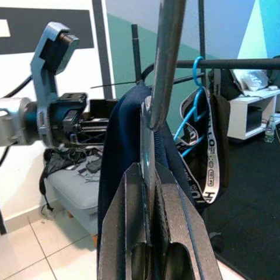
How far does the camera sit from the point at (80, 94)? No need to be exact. 29 centimetres from the camera.
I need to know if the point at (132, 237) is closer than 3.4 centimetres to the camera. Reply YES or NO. NO.
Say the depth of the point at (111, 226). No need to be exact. It's roughly 7 centimetres from the lens.
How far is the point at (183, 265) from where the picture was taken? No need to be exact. Around 6 centimetres.
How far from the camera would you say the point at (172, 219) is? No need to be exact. Approximately 7 centimetres.
